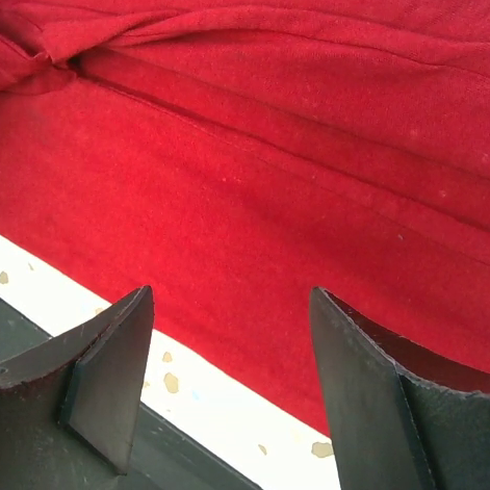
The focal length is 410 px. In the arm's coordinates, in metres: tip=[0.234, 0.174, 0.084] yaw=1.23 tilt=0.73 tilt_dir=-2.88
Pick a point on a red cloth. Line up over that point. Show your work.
Red cloth: at (236, 151)
Spot straight below the gripper: (294, 246)
Gap right in the picture ≈ -0.032 m
Gap up in the picture ≈ 0.047 m
Picture right, in the arm's axes = (cos(yaw), sin(yaw)) = (cos(1.23), sin(1.23)) = (0.334, 0.942)
Picture up, in the arm's axes = (-sin(yaw), cos(yaw)) = (-0.942, 0.334)
Move = gap right × picture right + gap up × picture up = -0.032 × (0.334, 0.942) + 0.047 × (-0.942, 0.334) = (-0.055, -0.014) m
New position = tip + move = (0.234, 0.174) + (-0.055, -0.014) = (0.179, 0.160) m
Length of the move = √((-0.055)² + (-0.014)²) = 0.057 m
Lined up to begin with (within 0.02 m)? 0.057 ≥ 0.02, so no
